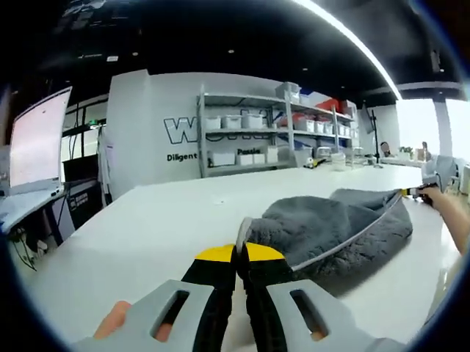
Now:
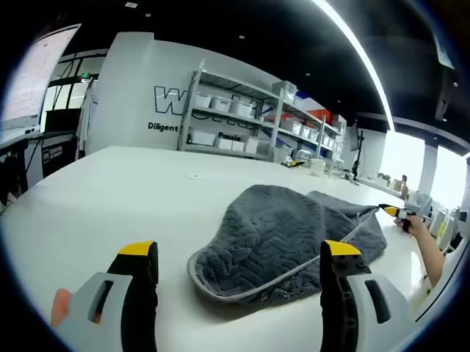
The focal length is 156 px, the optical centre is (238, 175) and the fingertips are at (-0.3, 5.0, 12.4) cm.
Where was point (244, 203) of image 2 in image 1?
[271, 218]
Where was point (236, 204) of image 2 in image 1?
[262, 221]
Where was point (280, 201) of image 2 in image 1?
[305, 209]
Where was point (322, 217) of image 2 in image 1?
[345, 216]
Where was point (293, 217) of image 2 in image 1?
[317, 222]
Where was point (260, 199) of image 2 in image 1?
[286, 212]
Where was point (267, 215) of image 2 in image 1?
[294, 225]
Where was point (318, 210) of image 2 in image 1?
[342, 209]
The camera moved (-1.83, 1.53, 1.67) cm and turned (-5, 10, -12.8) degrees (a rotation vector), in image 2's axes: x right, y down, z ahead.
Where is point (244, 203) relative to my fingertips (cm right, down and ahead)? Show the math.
In image 1: (271, 218)
Lens distortion: too large to triangulate
Depth by eye ≈ 29.4 cm
Right of the camera = (x − centre x) × depth ÷ focal length = (244 − 238) × 29.4 ÷ 156 = 1.1 cm
Down from the camera = (y − centre y) × depth ÷ focal length = (203 − 175) × 29.4 ÷ 156 = 5.3 cm
From the fingertips = (right, down, depth) − fingertips = (1.1, 5.3, 29.4) − (-0.3, 5.0, 12.4) = (1.4, 0.3, 17.0) cm
Between the fingers? no
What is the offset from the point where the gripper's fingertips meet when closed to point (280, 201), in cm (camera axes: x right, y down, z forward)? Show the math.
In image 1: (305, 209)
Lens distortion: too large to triangulate
Depth by eye ≈ 32.8 cm
Right of the camera ≈ 9.3 cm
Down from the camera ≈ 5.6 cm
From the fingertips = (right, down, depth) − fingertips = (9.3, 5.6, 32.8) − (-0.3, 5.0, 12.4) = (9.6, 0.6, 20.4) cm
Between the fingers? no
